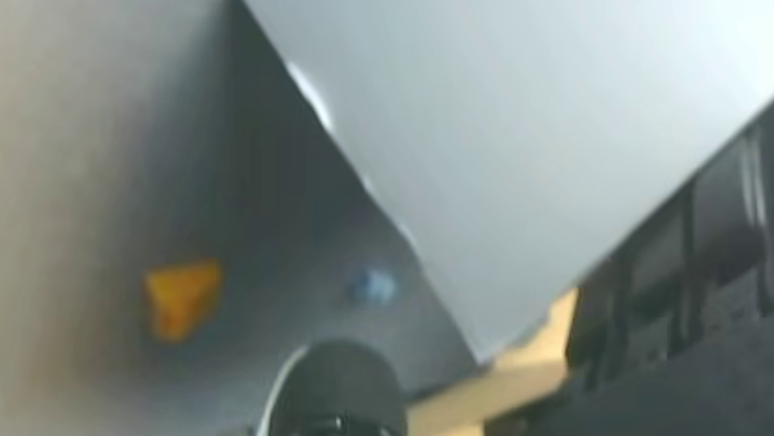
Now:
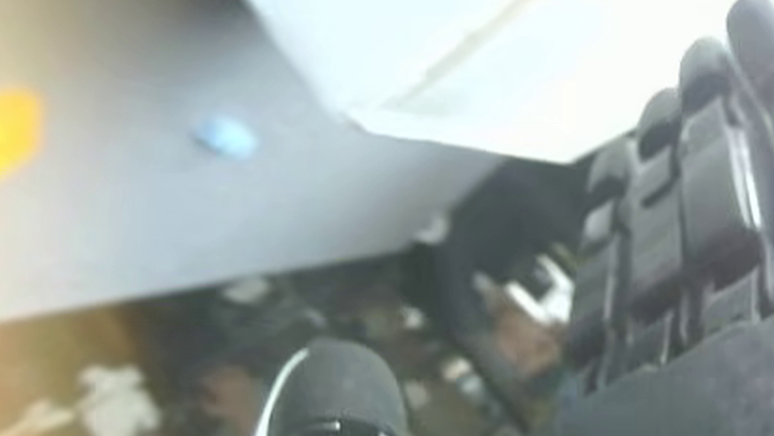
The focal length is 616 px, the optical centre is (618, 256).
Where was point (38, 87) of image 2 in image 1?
[220, 260]
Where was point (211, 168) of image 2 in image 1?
[355, 314]
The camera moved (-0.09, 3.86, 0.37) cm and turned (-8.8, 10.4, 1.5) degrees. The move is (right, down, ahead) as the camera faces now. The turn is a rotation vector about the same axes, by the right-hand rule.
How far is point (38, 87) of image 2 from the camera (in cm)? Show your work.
In image 1: (220, 260)
Lens distortion: too large to triangulate
Depth by eye ≈ 27.1 cm
